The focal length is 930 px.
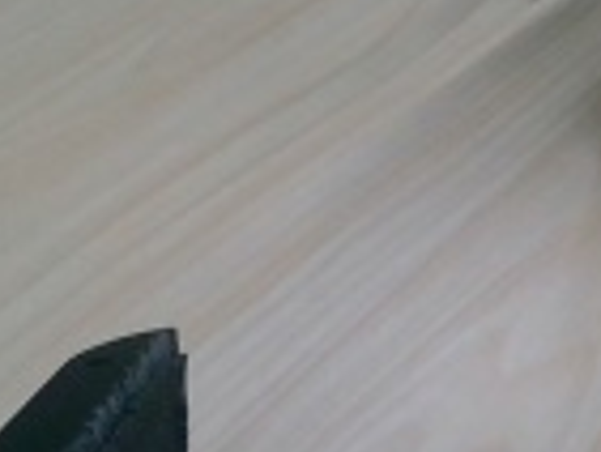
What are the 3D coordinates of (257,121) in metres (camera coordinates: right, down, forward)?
(-0.013, -0.034, 0.313)

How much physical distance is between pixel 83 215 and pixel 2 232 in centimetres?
2.3

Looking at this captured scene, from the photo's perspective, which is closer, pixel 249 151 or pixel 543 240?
pixel 543 240

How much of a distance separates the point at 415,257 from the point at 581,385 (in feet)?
0.202

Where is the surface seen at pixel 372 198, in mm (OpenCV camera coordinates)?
(23, -8, 286)

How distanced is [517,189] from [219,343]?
0.344ft

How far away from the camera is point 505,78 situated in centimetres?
32.4

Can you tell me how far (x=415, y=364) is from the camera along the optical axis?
0.242m

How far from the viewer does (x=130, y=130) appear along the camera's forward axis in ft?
1.024

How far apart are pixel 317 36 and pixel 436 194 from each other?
0.090 meters

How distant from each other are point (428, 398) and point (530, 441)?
1.12 inches

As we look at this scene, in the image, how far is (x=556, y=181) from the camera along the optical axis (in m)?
0.288

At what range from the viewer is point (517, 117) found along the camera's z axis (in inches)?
12.20

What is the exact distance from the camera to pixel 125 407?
3.30 inches

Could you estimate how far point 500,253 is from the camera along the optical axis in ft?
0.879

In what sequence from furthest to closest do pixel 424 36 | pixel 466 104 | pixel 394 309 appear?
pixel 424 36 > pixel 466 104 > pixel 394 309

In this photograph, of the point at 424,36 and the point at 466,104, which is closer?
the point at 466,104

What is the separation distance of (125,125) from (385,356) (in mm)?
124

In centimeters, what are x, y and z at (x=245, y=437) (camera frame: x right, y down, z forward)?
(-1.3, 5.3, 22.9)

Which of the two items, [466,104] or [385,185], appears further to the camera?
[466,104]

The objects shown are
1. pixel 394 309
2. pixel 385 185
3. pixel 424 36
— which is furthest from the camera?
pixel 424 36

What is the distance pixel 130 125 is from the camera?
31.3 centimetres

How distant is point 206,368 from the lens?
0.245 metres
